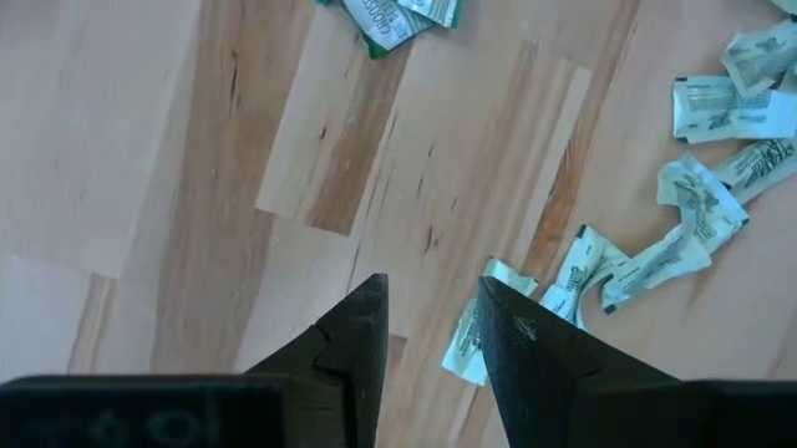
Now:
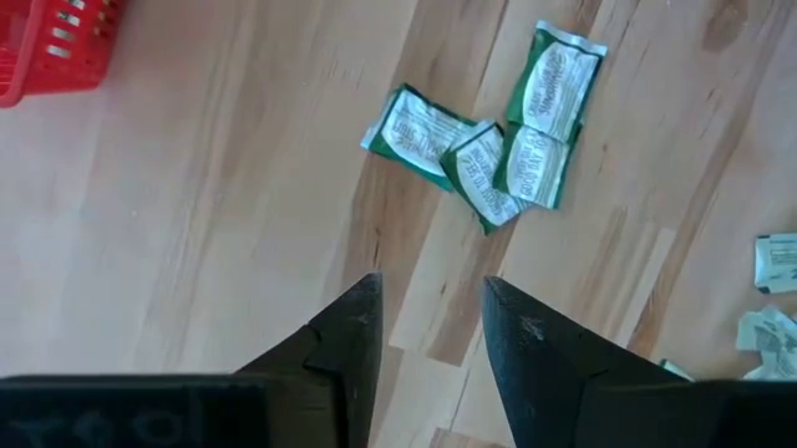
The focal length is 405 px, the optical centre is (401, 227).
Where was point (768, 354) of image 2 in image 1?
[687, 211]
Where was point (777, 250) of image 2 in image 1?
[695, 96]
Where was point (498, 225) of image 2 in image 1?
[388, 49]
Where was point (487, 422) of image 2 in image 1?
hidden
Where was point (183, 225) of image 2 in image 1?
out of view
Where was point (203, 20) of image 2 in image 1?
out of view
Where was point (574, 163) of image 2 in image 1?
out of view
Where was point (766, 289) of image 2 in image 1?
[685, 139]
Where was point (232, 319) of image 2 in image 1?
[31, 173]
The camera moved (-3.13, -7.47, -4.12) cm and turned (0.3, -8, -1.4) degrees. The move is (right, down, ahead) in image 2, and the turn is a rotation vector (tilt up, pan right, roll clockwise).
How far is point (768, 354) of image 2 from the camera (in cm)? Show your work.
Same point in image 1: (687, 211)
Lens distortion: small
Without the rotation = (687, 211) rotated by (-0.3, 8, 1.4) degrees = (782, 220)
Disparity in y = 220 - 354 = -134 px
Pixels from centre = 220 - 227 = -7 px
Depth = (focal length × move down - pixels from centre × move ahead) / disparity = (405 × (-7.47) - (-7) × (-4.12)) / (-134) = (-3025.35 - 28.84) / (-134) = -3054.19 / (-134) = 22.8 cm
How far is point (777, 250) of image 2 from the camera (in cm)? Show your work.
Same point in image 1: (695, 96)
Lens distortion: small
Without the rotation = (695, 96) rotated by (-0.3, 8, 1.4) degrees = (795, 91)
Disparity in y = 91 - 250 = -159 px
Pixels from centre = 91 - 227 = -136 px
Depth = (focal length × move down - pixels from centre × move ahead) / disparity = (405 × (-7.47) - (-136) × (-4.12)) / (-159) = (-3025.35 - 560.32) / (-159) = -3585.67 / (-159) = 22.6 cm
